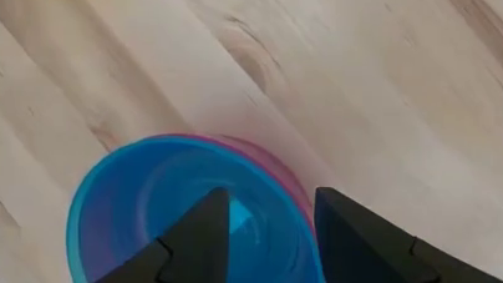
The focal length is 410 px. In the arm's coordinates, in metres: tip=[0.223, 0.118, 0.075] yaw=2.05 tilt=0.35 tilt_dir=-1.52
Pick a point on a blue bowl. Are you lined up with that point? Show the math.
Blue bowl: at (181, 183)
Spot straight below the gripper: (321, 135)
Gap right in the picture ~ -0.069 m
Gap up in the picture ~ -0.029 m
Picture right, in the arm's axes = (cos(yaw), sin(yaw)) = (cos(2.05), sin(2.05)) = (-0.461, 0.887)
Picture up, in the arm's axes = (-sin(yaw), cos(yaw)) = (-0.887, -0.461)
Move = gap right * picture right + gap up * picture up = -0.069 * (-0.461, 0.887) + (-0.029) * (-0.887, -0.461) = (0.058, -0.048) m
New position = tip + move = (0.223, 0.118) + (0.058, -0.048) = (0.281, 0.070) m
Distance to move = sqrt(0.058**2 + (-0.048)**2) = 0.075 m
Lined up (within 0.02 m)? 0.075 >= 0.02, so no
